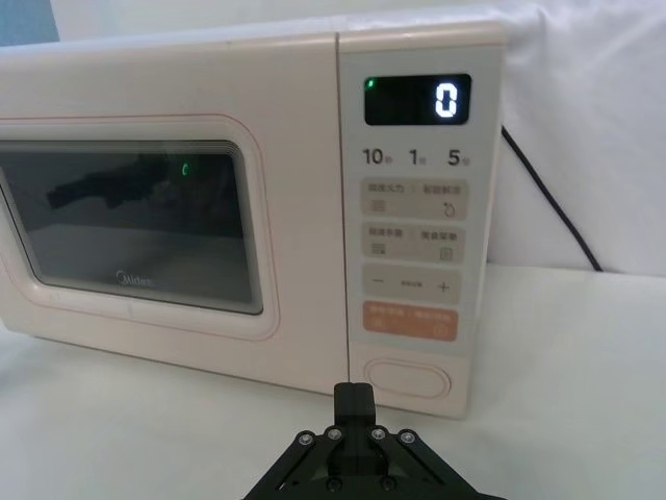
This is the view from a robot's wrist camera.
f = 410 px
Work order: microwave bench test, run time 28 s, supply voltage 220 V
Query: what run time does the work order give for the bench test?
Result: 28 s
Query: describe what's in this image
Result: A black gripper is in front of a pale microwave with a lit display and a button panel, standing on a white surface with a black cable behind it.
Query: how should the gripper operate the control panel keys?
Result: Press gently with closed fingertips, then release
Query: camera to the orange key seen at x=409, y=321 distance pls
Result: 260 millimetres.
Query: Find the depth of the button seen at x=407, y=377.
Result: 278 millimetres.
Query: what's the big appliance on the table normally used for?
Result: Heating or defrosting food
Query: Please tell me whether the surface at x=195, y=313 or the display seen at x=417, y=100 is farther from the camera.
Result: The surface at x=195, y=313.
